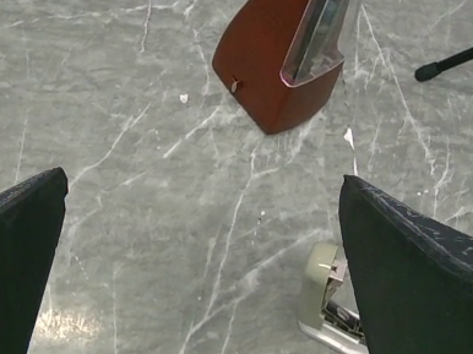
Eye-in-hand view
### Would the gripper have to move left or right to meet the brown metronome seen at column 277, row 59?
Right

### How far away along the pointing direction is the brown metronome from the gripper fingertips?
Roughly 23.2 cm

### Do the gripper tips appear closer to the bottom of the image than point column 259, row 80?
Yes

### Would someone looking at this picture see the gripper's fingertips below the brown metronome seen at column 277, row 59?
Yes

